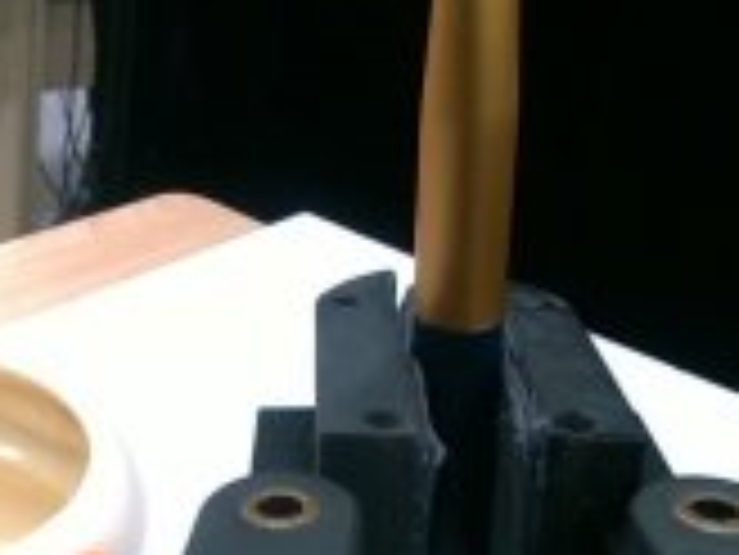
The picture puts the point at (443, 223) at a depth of 0.093 metres.
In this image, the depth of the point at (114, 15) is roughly 1.452 metres.
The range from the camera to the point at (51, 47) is 1.857 metres.
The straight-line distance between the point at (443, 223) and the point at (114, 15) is 1.461 metres.
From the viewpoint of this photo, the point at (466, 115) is 0.089 metres away.
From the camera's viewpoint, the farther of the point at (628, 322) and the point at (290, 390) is the point at (628, 322).
